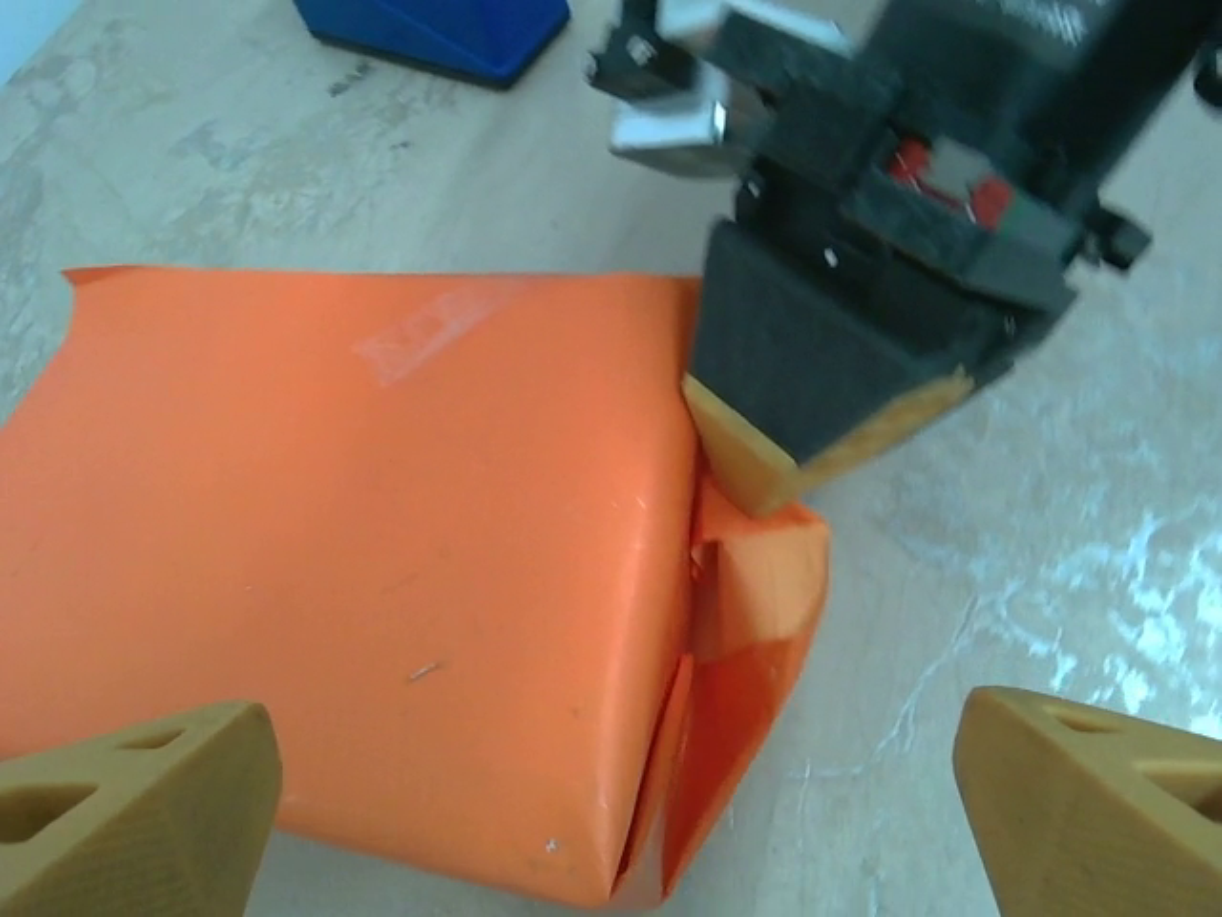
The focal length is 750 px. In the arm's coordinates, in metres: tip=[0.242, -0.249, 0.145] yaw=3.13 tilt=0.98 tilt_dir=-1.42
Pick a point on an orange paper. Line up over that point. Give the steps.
Orange paper: at (409, 514)
Where the gripper would land: (706, 792)
Error right in the picture ≈ -0.063 m
Error up in the picture ≈ 0.058 m
Picture right, in the arm's axes = (cos(yaw), sin(yaw)) = (cos(3.13), sin(3.13)) = (-1.000, 0.012)
Picture up, in the arm's axes = (-sin(yaw), cos(yaw)) = (-0.012, -1.000)
Move = error right × picture right + error up × picture up = -0.063 × (-1.000, 0.012) + 0.058 × (-0.012, -1.000) = (0.062, -0.059) m
New position = tip + move = (0.242, -0.249) + (0.062, -0.059) = (0.304, -0.308) m
Distance to move = √(0.062² + (-0.059)²) = 0.086 m
Lined up to begin with (within 0.02 m)? 0.086 ≥ 0.02, so no
